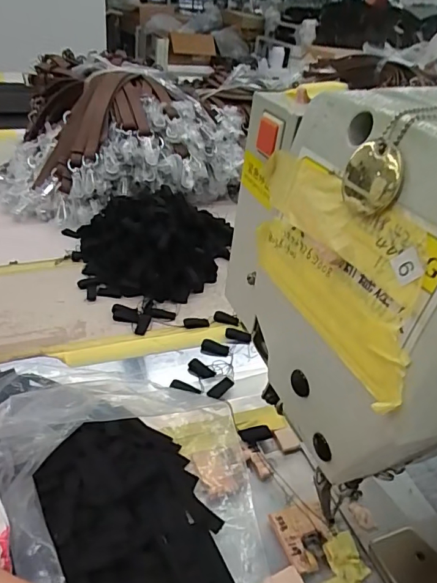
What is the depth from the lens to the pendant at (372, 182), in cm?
15.7
